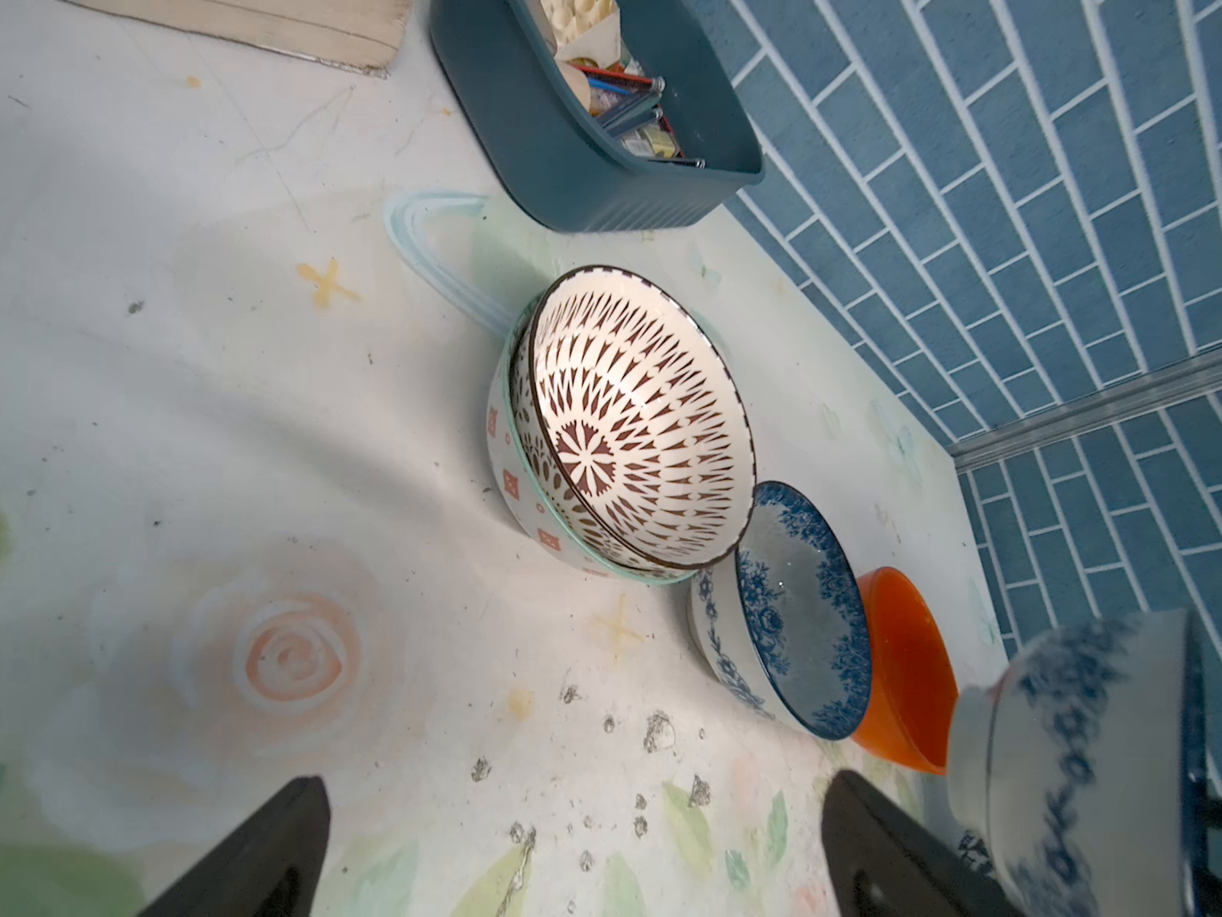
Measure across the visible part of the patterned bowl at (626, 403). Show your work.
Real size ≈ 11.3 cm
Edges: (551, 287), (715, 560)
Size in the image = √((715 − 551)² + (560 − 287)²) = 318 px
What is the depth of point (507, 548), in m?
0.22
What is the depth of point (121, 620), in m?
0.14
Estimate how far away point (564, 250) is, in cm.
30.9
